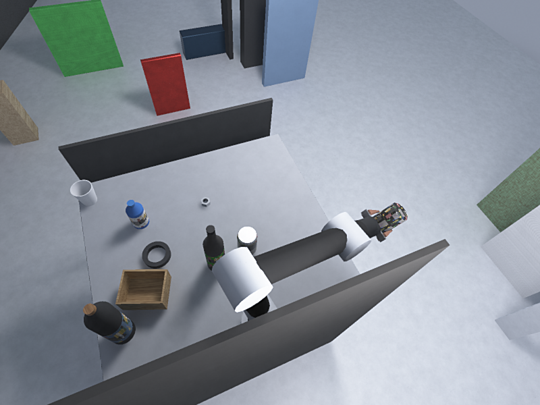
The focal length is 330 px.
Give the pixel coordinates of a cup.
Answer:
(83, 190)

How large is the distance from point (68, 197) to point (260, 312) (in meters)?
2.166

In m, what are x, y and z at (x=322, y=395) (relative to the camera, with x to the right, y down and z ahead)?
(0.304, 1.109, 1.864)

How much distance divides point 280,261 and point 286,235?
68.2 centimetres

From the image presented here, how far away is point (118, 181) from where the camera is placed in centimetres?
153.6

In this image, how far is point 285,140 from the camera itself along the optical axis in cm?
293.2

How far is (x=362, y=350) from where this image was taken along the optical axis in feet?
6.594

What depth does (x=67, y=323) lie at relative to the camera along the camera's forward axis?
1.983 meters

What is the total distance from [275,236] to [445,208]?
1850mm

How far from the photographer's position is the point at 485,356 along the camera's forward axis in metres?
2.038

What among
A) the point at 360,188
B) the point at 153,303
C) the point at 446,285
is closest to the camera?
the point at 153,303

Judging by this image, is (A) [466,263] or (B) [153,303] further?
(A) [466,263]

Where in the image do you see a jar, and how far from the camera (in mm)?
(391,217), 1112 mm

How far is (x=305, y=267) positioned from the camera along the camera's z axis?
812 millimetres

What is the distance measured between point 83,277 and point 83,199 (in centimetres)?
100.0

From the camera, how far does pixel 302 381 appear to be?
74.66 inches

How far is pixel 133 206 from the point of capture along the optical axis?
1299mm

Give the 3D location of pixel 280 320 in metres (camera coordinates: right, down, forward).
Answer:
(0.024, 0.274, 0.757)

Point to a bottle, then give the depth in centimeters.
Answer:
(137, 214), 132.0 centimeters
